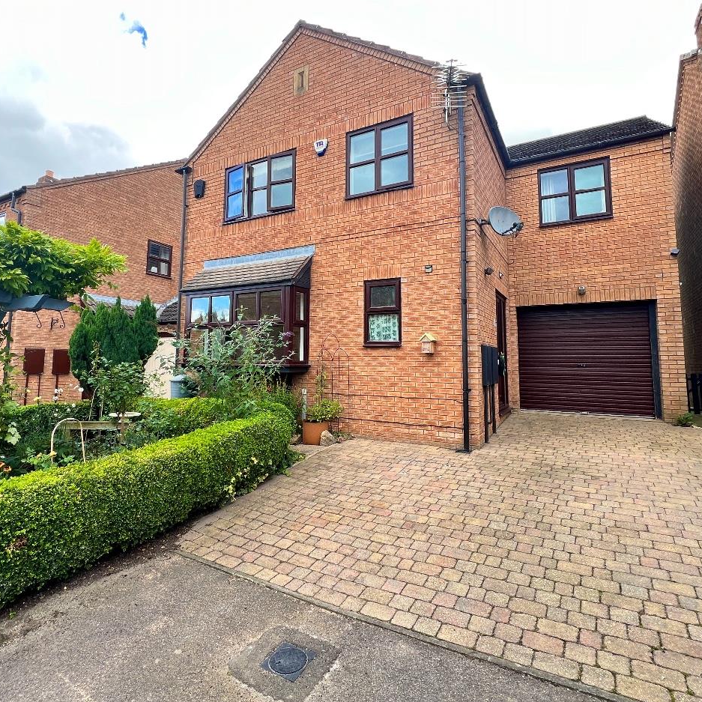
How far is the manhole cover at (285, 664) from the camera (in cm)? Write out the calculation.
Edges: (261, 666), (316, 654)
True size ~ 35.2 cm
Size in the image = sqrt((316 - 261)**2 + (666 - 654)**2) = 56 px
Focal length ~ 420 px
Depth = focal length * true size / size in the image = 420 * 35.2 / 56 = 264.0 cm
